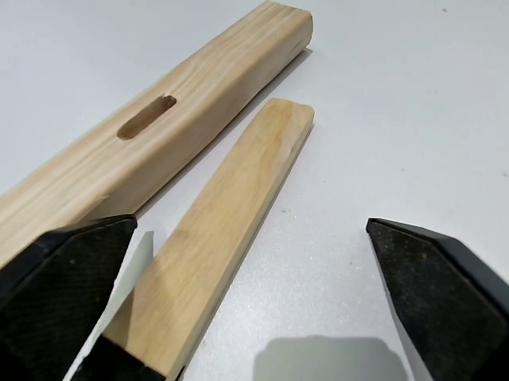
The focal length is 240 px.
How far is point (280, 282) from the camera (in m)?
0.099
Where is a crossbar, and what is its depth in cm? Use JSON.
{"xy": [223, 239], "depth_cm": 9.5}
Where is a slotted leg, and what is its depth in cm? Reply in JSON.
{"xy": [160, 152], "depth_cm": 10.8}
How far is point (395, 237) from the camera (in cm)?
8.1
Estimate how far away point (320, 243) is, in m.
0.105
